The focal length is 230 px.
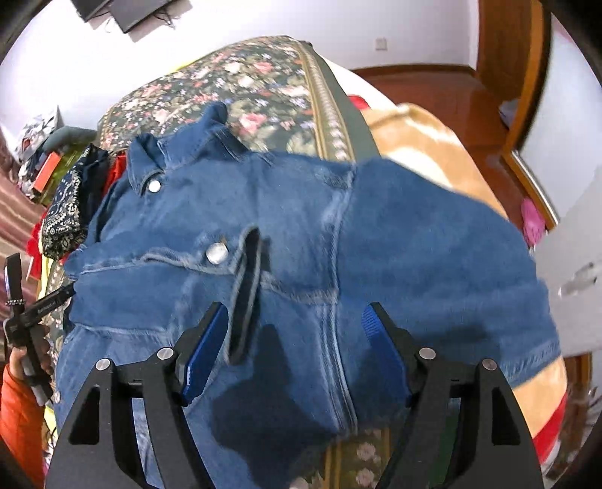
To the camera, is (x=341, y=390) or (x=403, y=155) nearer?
(x=341, y=390)

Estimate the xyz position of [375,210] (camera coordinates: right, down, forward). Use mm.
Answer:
(61, -30, 164)

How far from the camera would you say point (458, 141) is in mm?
207

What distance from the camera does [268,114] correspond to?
0.306 m

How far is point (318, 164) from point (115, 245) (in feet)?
0.859

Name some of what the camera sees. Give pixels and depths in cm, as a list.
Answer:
- metal button (216, 253): 16.3 cm
- tan blanket (425, 151): 19.0 cm

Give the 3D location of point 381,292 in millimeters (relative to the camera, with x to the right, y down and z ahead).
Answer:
(57, 28, 140)

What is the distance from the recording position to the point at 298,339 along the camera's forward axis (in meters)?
0.130

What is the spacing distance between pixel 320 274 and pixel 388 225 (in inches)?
2.37

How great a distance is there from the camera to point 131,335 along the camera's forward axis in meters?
0.145

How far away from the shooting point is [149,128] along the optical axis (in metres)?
0.482

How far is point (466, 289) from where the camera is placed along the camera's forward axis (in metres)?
0.119

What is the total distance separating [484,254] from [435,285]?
5.0cm

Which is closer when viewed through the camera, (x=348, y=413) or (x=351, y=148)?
(x=348, y=413)

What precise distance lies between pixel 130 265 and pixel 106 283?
4.7 centimetres

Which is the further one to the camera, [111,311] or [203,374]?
[111,311]

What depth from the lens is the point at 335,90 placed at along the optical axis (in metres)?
0.322

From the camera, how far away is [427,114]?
0.225m
